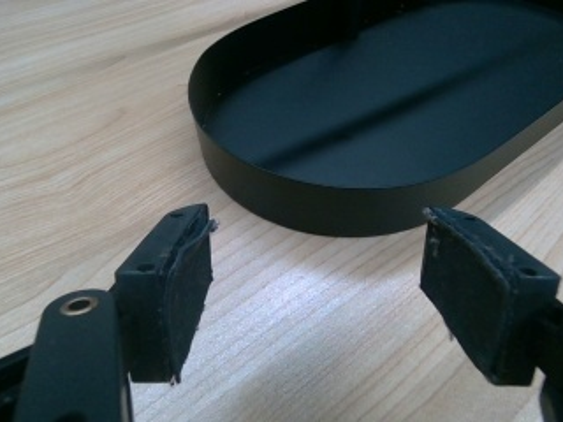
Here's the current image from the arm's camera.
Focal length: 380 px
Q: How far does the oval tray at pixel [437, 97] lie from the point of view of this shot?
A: approximately 222mm
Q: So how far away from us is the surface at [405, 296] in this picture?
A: approximately 144mm
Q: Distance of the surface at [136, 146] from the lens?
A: approximately 203mm
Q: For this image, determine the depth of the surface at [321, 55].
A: approximately 253mm
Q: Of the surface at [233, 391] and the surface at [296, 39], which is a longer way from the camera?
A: the surface at [296, 39]
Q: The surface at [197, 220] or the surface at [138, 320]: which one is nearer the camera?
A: the surface at [138, 320]
